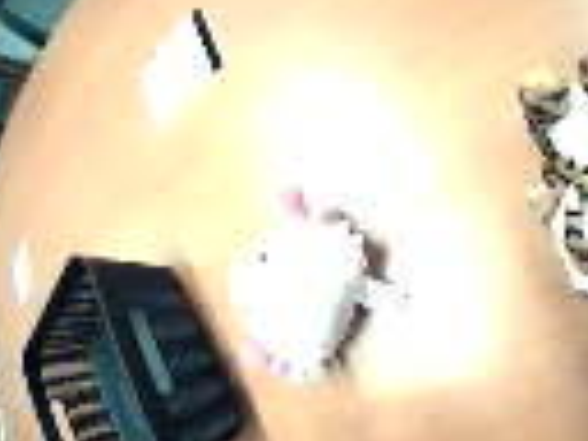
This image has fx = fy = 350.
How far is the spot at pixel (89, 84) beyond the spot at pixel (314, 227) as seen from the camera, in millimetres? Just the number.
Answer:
406
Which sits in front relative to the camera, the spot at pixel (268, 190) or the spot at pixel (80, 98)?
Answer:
spot at pixel (268, 190)
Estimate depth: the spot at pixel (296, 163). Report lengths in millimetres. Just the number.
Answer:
383
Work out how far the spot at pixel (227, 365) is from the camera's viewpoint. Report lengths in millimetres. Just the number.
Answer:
404
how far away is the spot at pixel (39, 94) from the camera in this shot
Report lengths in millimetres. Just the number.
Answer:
909
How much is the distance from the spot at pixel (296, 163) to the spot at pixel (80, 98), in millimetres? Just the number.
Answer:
630
